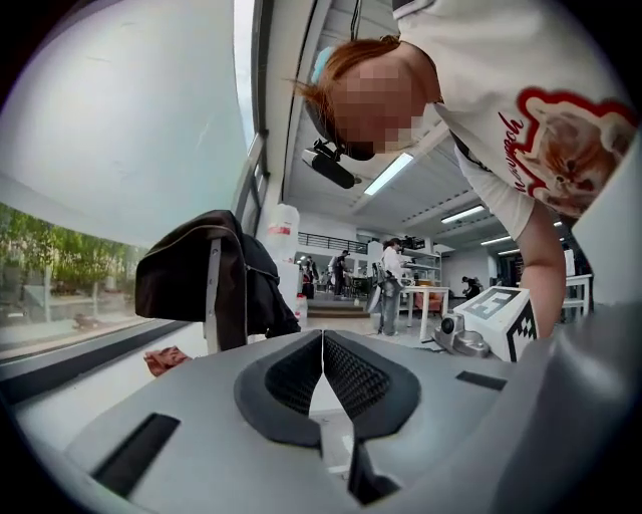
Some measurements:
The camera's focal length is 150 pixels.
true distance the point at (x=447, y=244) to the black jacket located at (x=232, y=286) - 22.2 feet
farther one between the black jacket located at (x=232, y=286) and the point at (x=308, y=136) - the point at (x=308, y=136)
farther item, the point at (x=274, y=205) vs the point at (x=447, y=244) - the point at (x=447, y=244)
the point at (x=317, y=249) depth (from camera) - 16.9 feet
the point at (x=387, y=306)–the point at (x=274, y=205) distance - 8.7 feet
